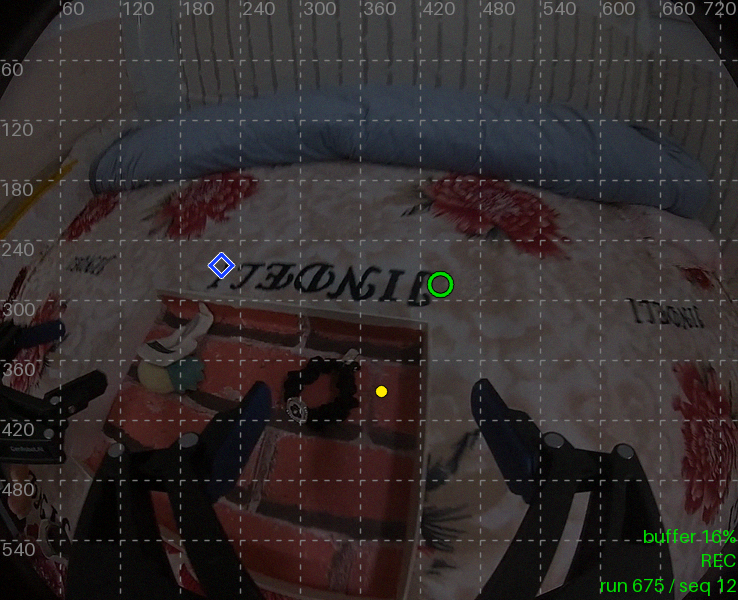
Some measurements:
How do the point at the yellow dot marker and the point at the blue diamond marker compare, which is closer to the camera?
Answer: The point at the yellow dot marker is nearer.
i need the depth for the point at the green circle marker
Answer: Its depth is about 32.4 centimeters.
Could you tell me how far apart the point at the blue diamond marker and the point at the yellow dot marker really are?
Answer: About 27.7 centimeters.
